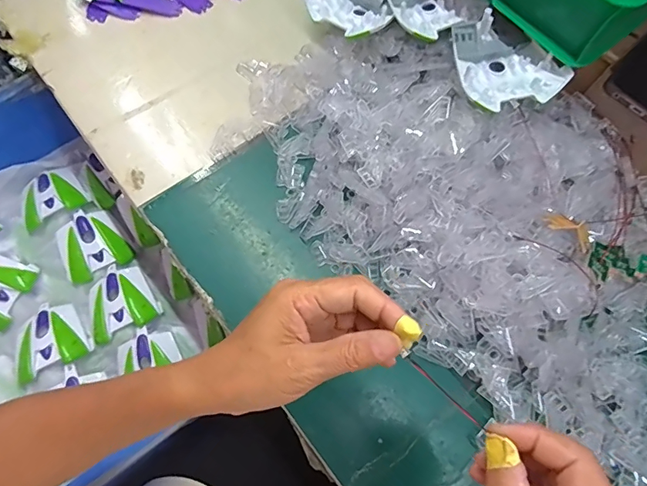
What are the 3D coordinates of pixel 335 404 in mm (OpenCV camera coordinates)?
(10, 148, 409)

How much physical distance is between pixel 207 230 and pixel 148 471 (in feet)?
0.97

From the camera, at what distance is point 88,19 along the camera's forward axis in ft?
1.78

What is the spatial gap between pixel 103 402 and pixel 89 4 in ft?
1.63

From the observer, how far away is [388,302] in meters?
0.26

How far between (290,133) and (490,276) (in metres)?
0.26

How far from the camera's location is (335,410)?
1.334ft

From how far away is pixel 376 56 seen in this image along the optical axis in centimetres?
51.5

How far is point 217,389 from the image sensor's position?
246 mm

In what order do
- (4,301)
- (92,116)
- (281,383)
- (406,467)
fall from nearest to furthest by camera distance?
(281,383) → (406,467) → (92,116) → (4,301)

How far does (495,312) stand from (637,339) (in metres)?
0.15

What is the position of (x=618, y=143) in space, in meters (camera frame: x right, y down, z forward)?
(0.292, -0.098, 0.457)

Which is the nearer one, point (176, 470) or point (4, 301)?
point (176, 470)

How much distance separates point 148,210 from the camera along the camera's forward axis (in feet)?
1.52

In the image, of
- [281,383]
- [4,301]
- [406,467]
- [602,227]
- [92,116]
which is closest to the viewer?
[281,383]

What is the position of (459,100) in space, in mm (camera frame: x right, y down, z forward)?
(133, -140, 450)

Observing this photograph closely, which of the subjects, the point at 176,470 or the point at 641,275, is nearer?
the point at 641,275

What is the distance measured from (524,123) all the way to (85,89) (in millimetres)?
471

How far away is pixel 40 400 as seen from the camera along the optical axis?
0.30 meters

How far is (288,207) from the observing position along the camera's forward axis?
46.7 cm

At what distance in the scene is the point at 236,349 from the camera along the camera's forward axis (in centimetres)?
25.2

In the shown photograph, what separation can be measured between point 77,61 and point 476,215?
0.48 m

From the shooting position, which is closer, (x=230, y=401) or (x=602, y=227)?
(x=230, y=401)
